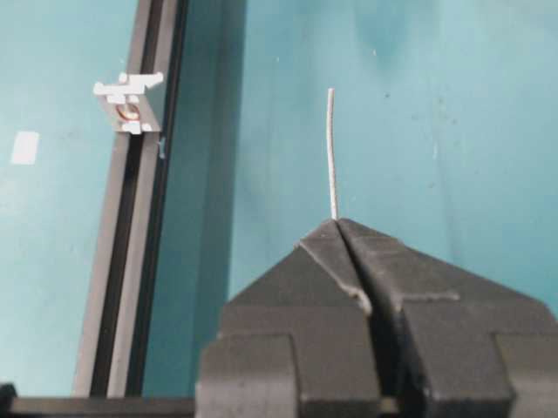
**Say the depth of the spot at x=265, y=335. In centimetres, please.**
It's about 7.7cm away.

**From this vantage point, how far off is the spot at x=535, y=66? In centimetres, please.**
28.6cm from the camera.

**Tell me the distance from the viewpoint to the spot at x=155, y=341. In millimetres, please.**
It's about 240mm away.

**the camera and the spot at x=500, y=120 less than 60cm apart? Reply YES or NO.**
YES

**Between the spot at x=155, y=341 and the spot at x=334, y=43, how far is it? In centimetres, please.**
Around 17.6cm.

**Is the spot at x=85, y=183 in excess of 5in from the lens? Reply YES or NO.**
YES

